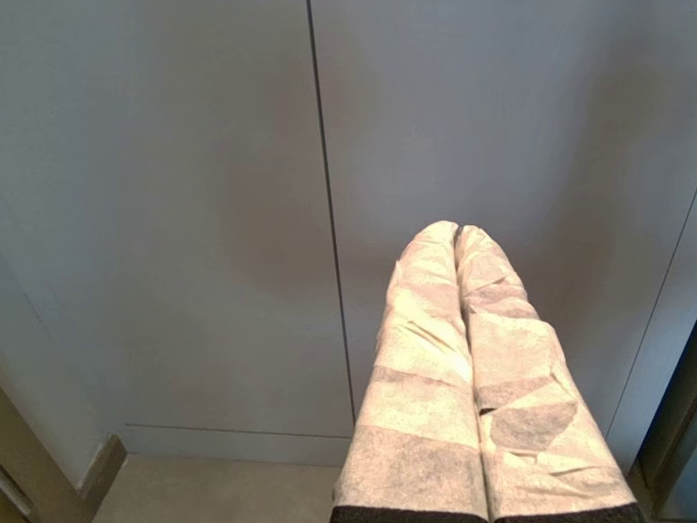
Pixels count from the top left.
Give the depth of pixel (185, 110) relative to the camera. around 71.2 centimeters
Give the depth of pixel (161, 484) relative to the camera. around 121.5 centimeters
Give the depth of pixel (249, 24) relative to the camera. around 63.5 centimeters
Give the depth of pixel (327, 231) relative to the camera. around 80.6 centimeters
Give the depth of pixel (57, 332) relative to the camera. around 101.6 centimeters
Give the depth of pixel (191, 72) relative to the camera. around 68.0 centimeters
What's the distance from my viewpoint to pixel (139, 197)? around 80.7 centimeters
Compute the norm of the vector from pixel (185, 110) to pixel (139, 197). around 15.7 centimeters
